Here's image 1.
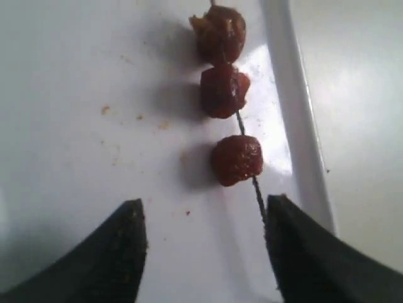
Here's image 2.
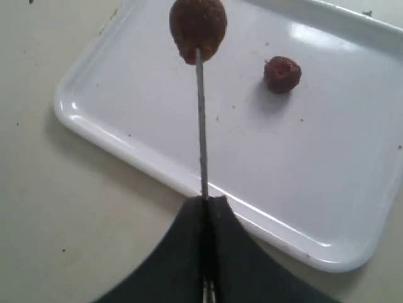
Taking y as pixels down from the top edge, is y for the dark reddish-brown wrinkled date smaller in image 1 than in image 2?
no
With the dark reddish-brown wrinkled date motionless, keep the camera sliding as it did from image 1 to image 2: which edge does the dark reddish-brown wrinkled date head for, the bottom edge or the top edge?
the top edge
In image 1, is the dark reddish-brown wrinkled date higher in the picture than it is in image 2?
no
